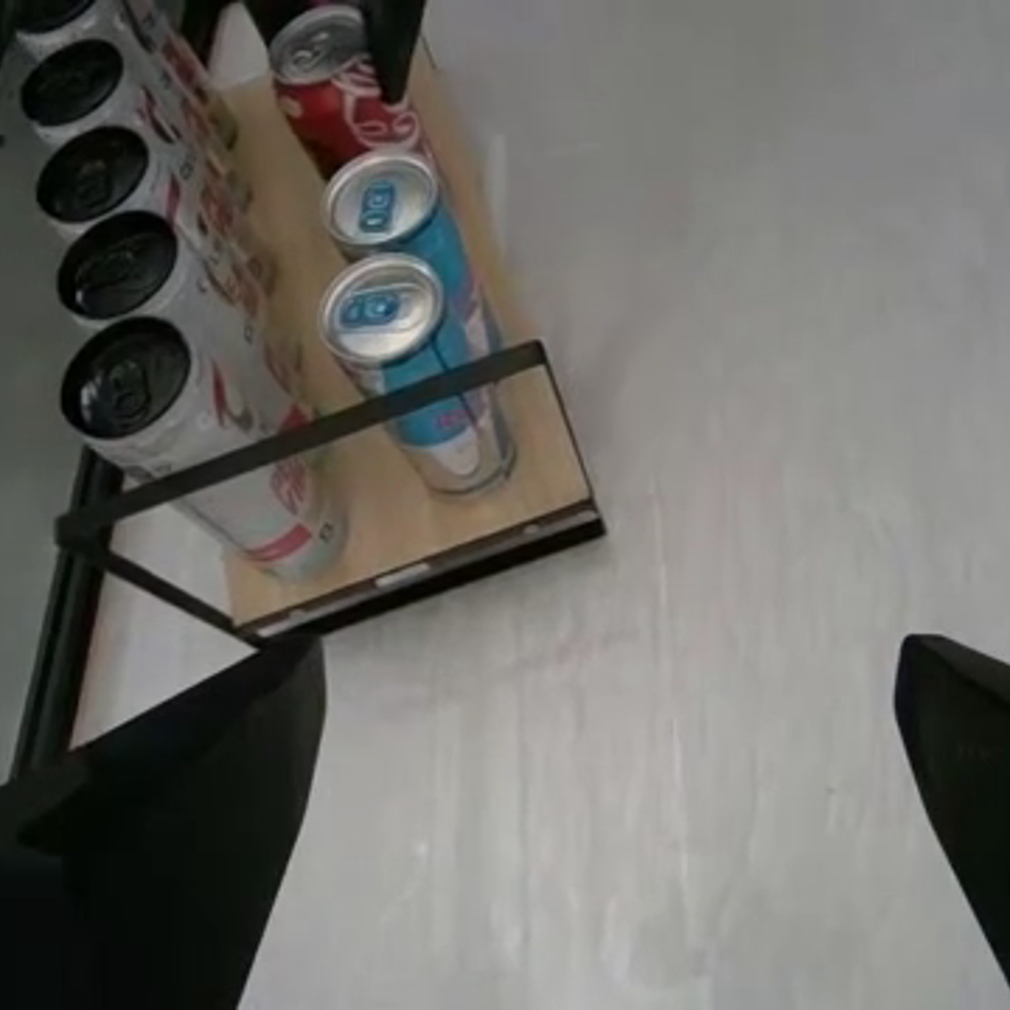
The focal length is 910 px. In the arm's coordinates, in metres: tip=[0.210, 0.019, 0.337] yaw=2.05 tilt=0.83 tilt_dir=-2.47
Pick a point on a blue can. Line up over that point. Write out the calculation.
Blue can: at (388, 214)
Going straight down, the gripper lands at: (699, 884)
Offset right in the picture ≈ -0.101 m
Offset up in the picture ≈ 0.252 m
Picture right, in the arm's axes = (cos(yaw), sin(yaw)) = (cos(2.05), sin(2.05)) = (-0.461, 0.887)
Picture up, in the arm's axes = (-sin(yaw), cos(yaw)) = (-0.887, -0.461)
Move = offset right * picture right + offset up * picture up = -0.101 * (-0.461, 0.887) + 0.252 * (-0.887, -0.461) = (-0.177, -0.206) m
New position = tip + move = (0.210, 0.019) + (-0.177, -0.206) = (0.033, -0.187) m
Distance to move = sqrt((-0.177)^2 + (-0.206)^2) = 0.272 m
Already lined up (within 0.02 m)? 0.272 >= 0.02, so no
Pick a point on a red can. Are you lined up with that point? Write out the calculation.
Red can: at (346, 122)
Going straight down, the gripper lands at: (699, 884)
Offset right in the picture ≈ -0.142 m
Offset up in the picture ≈ 0.354 m
Picture right, in the arm's axes = (cos(yaw), sin(yaw)) = (cos(2.05), sin(2.05)) = (-0.461, 0.887)
Picture up, in the arm's axes = (-sin(yaw), cos(yaw)) = (-0.887, -0.461)
Move = offset right * picture right + offset up * picture up = -0.142 * (-0.461, 0.887) + 0.354 * (-0.887, -0.461) = (-0.249, -0.289) m
New position = tip + move = (0.210, 0.019) + (-0.249, -0.289) = (-0.039, -0.270) m
Distance to move = sqrt((-0.249)^2 + (-0.289)^2) = 0.381 m
Lined up (within 0.02 m)? 0.381 >= 0.02, so no
